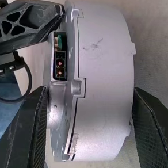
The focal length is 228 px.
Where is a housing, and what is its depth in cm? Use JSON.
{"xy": [107, 83], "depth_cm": 8.4}
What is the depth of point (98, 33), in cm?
9.0
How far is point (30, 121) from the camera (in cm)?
7.4
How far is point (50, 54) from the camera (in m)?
0.110
